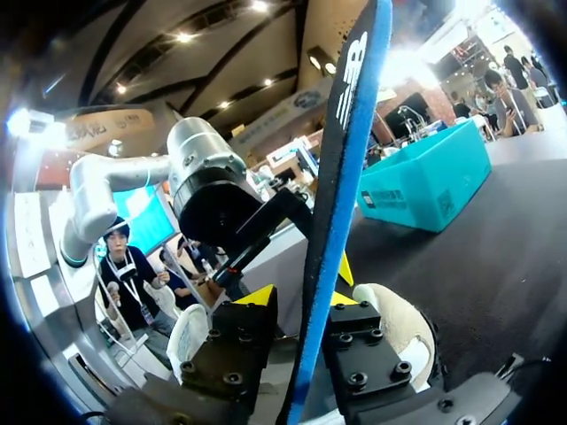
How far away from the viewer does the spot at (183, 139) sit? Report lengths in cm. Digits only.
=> 23.1
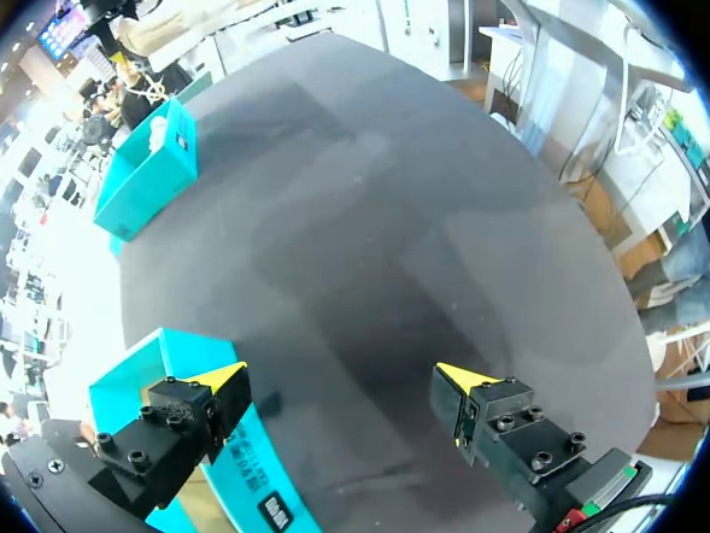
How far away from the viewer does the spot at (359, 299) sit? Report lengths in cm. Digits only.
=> 34.3
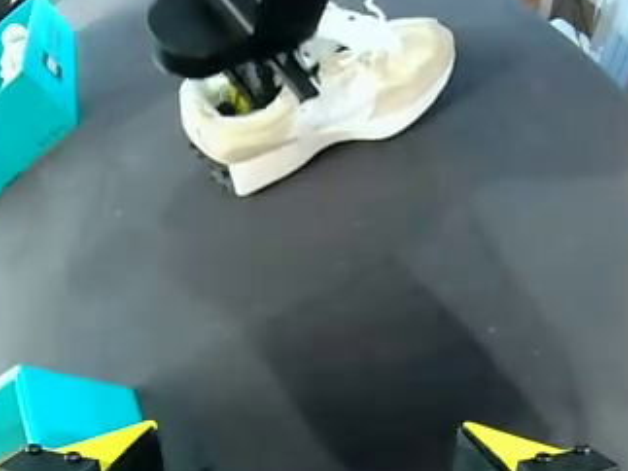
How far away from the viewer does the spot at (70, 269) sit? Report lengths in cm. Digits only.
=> 42.5
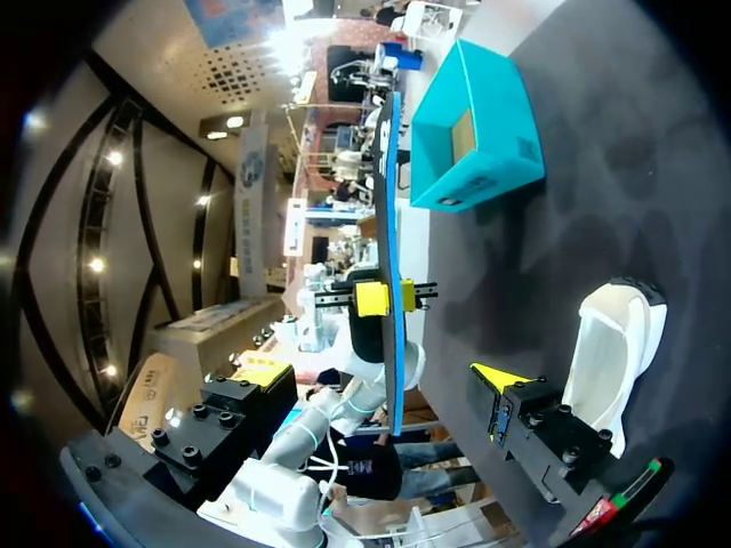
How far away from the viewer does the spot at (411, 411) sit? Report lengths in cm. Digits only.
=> 183.6
